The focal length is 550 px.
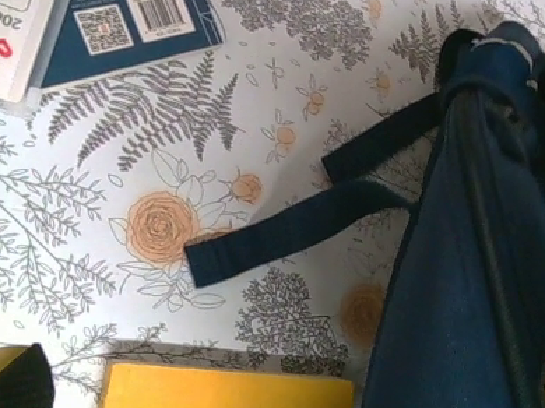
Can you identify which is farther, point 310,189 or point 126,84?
point 310,189

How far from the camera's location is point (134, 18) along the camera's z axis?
0.299 metres

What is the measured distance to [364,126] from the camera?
0.378m

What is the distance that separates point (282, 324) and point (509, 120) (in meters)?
0.174

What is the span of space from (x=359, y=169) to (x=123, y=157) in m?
0.158

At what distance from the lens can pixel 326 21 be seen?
37.3 cm

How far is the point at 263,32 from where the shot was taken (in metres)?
0.348

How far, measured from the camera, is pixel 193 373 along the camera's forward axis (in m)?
0.289

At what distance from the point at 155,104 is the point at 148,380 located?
14.8 centimetres

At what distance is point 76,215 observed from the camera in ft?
0.932

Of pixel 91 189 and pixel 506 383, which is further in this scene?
pixel 91 189

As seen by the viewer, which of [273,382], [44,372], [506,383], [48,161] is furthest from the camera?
[273,382]

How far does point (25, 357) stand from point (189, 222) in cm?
22.4

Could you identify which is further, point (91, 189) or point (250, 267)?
point (250, 267)

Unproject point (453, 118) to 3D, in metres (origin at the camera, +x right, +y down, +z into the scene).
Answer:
(0.093, -0.044, 0.274)

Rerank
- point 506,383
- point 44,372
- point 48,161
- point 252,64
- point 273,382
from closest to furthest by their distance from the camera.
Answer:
point 44,372
point 506,383
point 48,161
point 273,382
point 252,64

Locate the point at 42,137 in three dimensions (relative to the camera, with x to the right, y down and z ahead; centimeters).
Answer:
(-11.8, -3.4, 28.0)

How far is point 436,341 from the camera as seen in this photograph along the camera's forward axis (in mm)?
220

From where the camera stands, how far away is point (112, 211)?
29.3cm

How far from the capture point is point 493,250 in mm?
228

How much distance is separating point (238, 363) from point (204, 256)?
0.065 meters

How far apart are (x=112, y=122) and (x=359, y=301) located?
191 mm

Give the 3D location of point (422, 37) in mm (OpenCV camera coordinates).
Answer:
(118, -131, 415)
